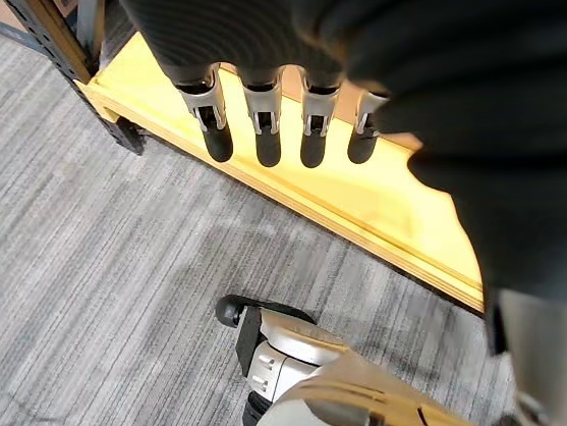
camera-to-point (x=50, y=344) distance ... 54.6 centimetres
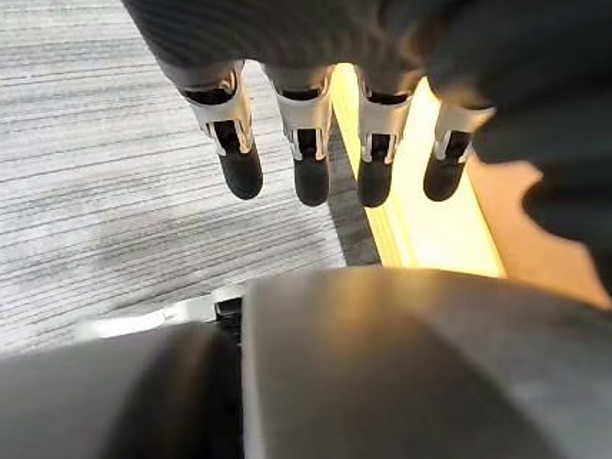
camera-to-point (x=139, y=179) distance ... 61.1 centimetres
